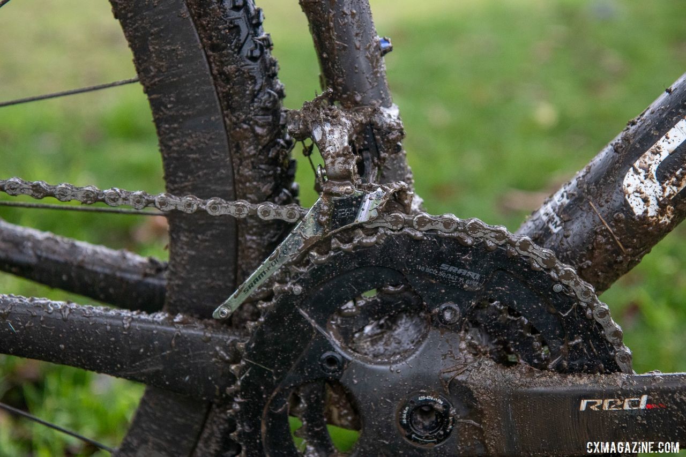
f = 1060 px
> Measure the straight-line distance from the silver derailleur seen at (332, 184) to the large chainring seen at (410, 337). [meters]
0.094
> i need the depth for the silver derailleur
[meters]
0.518
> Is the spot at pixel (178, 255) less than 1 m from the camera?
yes
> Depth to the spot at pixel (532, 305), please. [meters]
0.520
